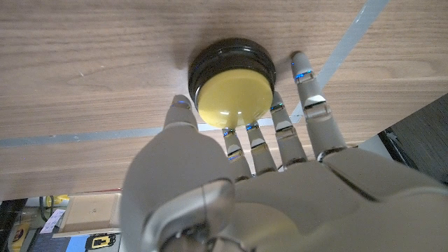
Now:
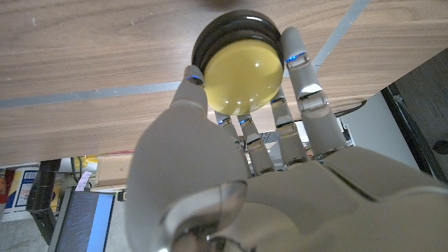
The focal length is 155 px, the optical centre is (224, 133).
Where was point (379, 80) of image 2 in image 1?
[368, 128]
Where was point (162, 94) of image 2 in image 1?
[131, 139]
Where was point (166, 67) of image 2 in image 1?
[131, 115]
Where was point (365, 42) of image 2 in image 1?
[346, 95]
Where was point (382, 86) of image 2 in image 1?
[372, 134]
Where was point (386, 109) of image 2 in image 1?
[381, 146]
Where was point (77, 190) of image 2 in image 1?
[43, 231]
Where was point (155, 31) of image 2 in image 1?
[110, 83]
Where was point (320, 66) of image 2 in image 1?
[303, 116]
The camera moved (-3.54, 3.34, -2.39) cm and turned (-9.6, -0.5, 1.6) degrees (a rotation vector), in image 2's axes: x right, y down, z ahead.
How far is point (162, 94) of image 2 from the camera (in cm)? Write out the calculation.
Match in image 1: (131, 139)
Lens distortion: small
Corrected for the turn = (131, 139) rotated by (9.6, 0.5, -1.6) degrees = (132, 116)
Parallax in x = 132 - 162 = -30 px
Pixels from centre = 132 - 224 = -92 px
Depth = (focal length * move right - pixels from centre * move ahead) / parallax = (155 * (-3.54) - (-92) * (-2.39)) / (-30) = (-548.7 - 219.88) / (-30) = -768.58 / (-30) = 25.6 cm
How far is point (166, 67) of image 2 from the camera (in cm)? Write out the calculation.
Match in image 1: (131, 115)
Lens distortion: small, but non-square pixels can throw off triangulation
Depth by eye ≈ 20.7 cm
